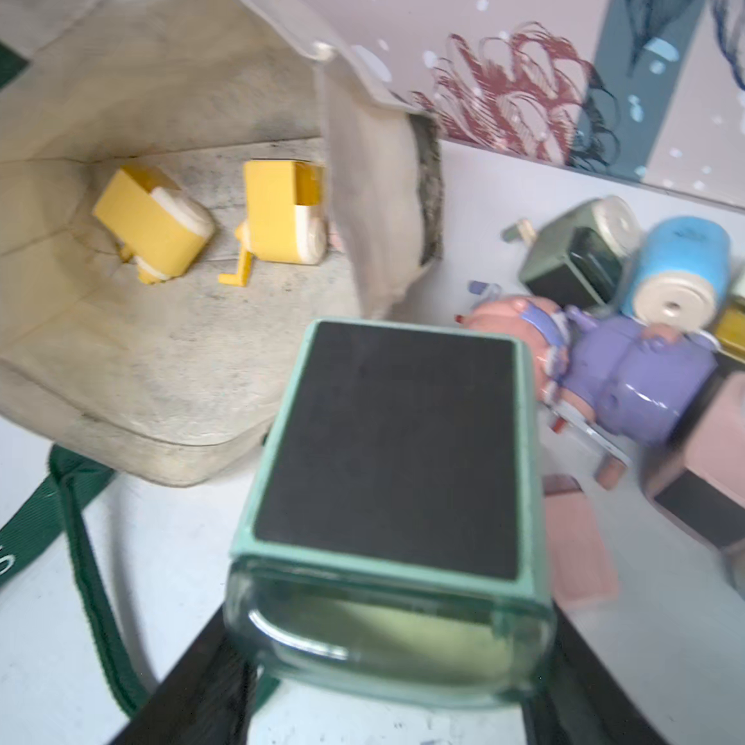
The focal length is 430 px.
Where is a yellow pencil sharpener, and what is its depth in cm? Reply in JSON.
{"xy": [283, 233], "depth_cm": 38.9}
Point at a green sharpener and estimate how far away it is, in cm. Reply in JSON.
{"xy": [389, 582], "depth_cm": 6.6}
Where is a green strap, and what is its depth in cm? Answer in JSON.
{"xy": [77, 479], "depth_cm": 29.9}
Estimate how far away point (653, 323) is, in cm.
28.6
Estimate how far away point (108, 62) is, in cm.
25.8
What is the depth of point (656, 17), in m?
0.41
